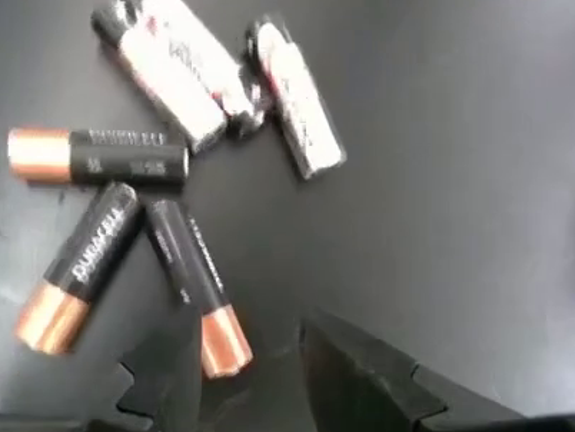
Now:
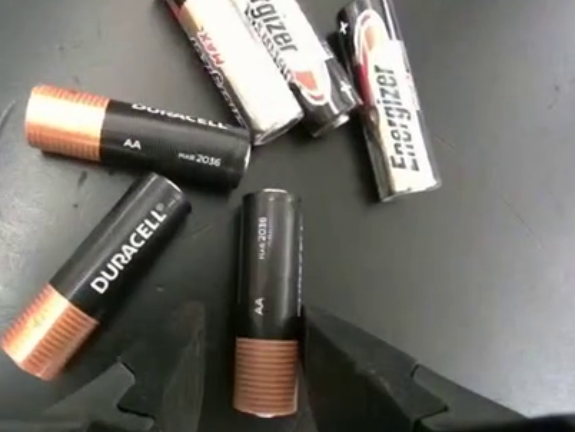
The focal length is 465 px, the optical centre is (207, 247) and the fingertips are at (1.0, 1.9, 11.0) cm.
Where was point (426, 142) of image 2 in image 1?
[331, 126]
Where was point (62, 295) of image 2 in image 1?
[55, 286]
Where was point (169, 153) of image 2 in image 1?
[124, 168]
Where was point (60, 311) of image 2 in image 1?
[56, 298]
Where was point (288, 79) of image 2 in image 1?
[211, 95]
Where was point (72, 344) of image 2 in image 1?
[70, 324]
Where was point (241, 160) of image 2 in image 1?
[180, 164]
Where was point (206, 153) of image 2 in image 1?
[152, 162]
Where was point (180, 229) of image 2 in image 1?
[142, 224]
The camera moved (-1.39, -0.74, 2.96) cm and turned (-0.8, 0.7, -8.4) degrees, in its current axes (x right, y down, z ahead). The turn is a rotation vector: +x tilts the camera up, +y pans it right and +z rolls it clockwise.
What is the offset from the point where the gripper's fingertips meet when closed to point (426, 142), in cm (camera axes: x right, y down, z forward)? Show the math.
In image 1: (331, 126)
Lens distortion: small
With the camera's turn undone = (331, 126) rotated by (0.8, -0.7, 8.4) degrees = (342, 139)
Shift in x = 342 - 426 = -84 px
Pixels from centre = 342 - 207 = 135 px
Depth = (focal length × move right - pixels from centre × move ahead) / shift = (465 × (-1.39) - 135 × 2.96) / (-84) = (-646.35 - 399.6) / (-84) = -1045.95 / (-84) = 12.5 cm
Right of the camera = (x - centre x) × depth / focal length = (426 - 207) × 12.5 / 465 = 5.9 cm
Down from the camera = (y - centre y) × depth / focal length = (142 - 247) × 12.5 / 465 = -2.8 cm
From the fingertips = (right, down, depth) - fingertips = (5.9, -2.8, 12.5) - (1.0, 1.9, 11.0) = (4.9, -4.7, 1.5) cm
Would closing now pinch that exact spot? no
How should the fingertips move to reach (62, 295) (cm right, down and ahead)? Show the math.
In image 1: (55, 286)
Lens distortion: small
With the camera's turn undone = (55, 286) rotated by (0.8, -0.7, 8.4) degrees = (45, 257)
Shift in y = 257 - 295 = -38 px
Pixels from centre = 257 - 247 = 10 px
Depth = (focal length × move down - pixels from centre × move ahead) / shift = (465 × (-0.74) - 10 × 2.96) / (-38) = (-344.1 - 29.6) / (-38) = -373.7 / (-38) = 9.8 cm
Right of the camera = (x - centre x) × depth / focal length = (62 - 207) × 9.8 / 465 = -3.1 cm
Down from the camera = (y - centre y) × depth / focal length = (295 - 247) × 9.8 / 465 = 1.0 cm
From the fingertips = (right, down, depth) - fingertips = (-3.1, 1.0, 9.8) - (1.0, 1.9, 11.0) = (-4.1, -0.9, -1.2) cm
Would closing now pinch that exact spot? maybe
